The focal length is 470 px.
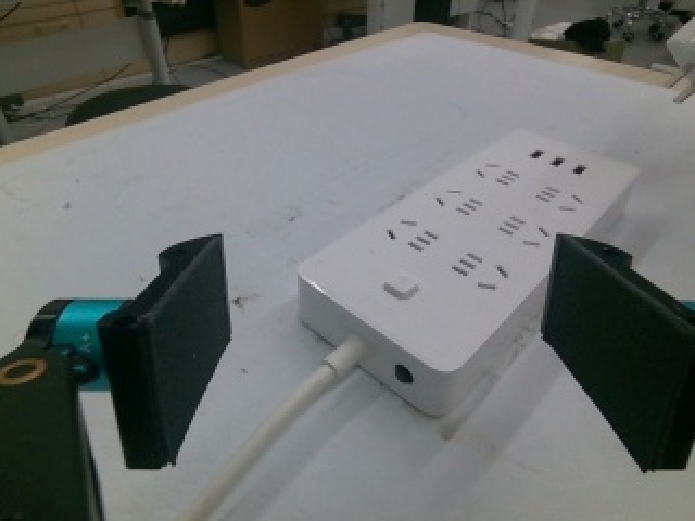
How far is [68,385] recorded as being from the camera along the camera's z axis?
0.202 feet

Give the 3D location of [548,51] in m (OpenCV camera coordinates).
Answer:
(0.275, -0.287, 0.641)

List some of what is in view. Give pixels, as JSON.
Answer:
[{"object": "cord", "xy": [276, 424]}]

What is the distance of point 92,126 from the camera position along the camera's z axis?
0.407 meters

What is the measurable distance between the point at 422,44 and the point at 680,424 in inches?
24.60

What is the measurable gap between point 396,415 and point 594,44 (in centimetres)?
256.7

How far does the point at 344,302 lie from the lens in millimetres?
195

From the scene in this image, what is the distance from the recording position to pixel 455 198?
0.263 metres

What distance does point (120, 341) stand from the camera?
69 millimetres

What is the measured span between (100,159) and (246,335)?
0.740 ft

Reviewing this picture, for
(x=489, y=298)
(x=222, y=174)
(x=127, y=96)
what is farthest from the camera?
(x=127, y=96)

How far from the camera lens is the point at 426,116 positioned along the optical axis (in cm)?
43.2

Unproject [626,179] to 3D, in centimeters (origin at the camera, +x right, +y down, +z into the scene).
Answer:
(16.9, -4.9, 28.4)

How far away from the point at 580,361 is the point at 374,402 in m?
0.111

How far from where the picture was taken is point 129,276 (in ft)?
0.827

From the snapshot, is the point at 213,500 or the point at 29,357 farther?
the point at 213,500

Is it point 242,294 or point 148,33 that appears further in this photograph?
point 148,33

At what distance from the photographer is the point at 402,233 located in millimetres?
235
